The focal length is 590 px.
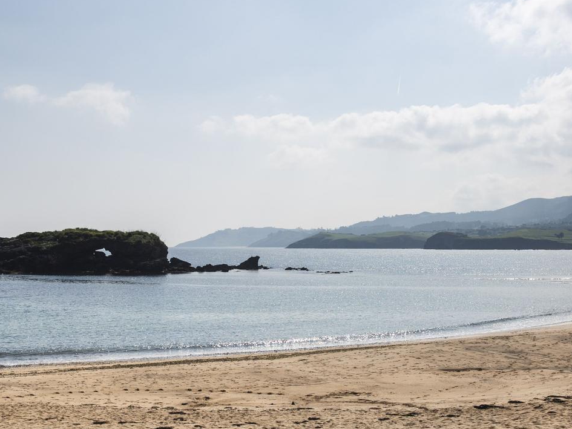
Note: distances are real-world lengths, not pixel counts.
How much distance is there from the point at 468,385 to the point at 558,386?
342 cm

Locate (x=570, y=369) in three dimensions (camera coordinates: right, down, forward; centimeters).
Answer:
(1313, 726, 2727)

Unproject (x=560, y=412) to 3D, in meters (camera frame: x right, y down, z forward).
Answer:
(8.70, 6.34, 18.60)

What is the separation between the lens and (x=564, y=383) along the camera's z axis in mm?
24055

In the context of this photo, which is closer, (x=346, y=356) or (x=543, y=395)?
(x=543, y=395)

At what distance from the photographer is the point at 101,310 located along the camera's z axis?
60727 mm

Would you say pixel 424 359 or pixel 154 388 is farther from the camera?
pixel 424 359

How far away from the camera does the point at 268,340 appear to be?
41537 mm

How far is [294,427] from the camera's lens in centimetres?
1750

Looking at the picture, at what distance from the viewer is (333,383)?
1005 inches

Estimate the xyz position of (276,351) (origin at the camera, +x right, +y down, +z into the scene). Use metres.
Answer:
(-0.58, 8.61, 36.32)

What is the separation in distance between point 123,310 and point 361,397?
140 ft

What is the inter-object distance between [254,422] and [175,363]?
554 inches

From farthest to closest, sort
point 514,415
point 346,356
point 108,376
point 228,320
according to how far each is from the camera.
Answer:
point 228,320
point 346,356
point 108,376
point 514,415

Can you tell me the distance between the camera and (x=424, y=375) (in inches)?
1052

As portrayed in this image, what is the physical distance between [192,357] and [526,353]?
60.5ft

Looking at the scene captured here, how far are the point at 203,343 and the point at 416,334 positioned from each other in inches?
620

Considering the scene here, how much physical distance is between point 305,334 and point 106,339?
14.7 meters

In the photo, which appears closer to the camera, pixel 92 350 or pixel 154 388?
pixel 154 388

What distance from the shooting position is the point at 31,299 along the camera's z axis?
71274 millimetres

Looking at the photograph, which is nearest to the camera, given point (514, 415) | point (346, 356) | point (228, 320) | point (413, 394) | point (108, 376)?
point (514, 415)

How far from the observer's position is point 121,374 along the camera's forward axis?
27947mm

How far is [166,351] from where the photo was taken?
122 feet
